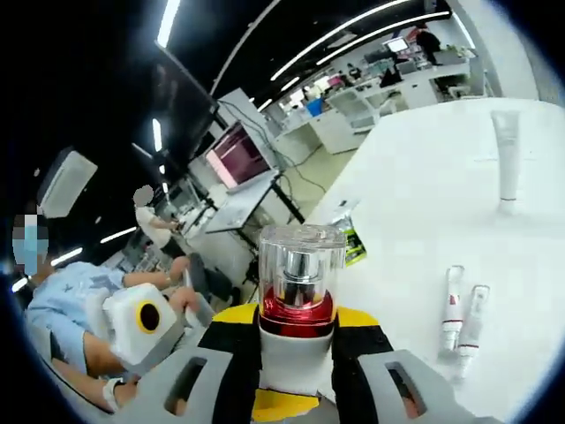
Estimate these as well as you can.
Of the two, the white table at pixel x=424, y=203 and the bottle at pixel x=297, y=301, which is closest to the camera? The bottle
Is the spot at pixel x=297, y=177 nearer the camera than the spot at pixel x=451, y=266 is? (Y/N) N
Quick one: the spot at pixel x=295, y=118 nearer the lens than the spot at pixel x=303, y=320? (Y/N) N
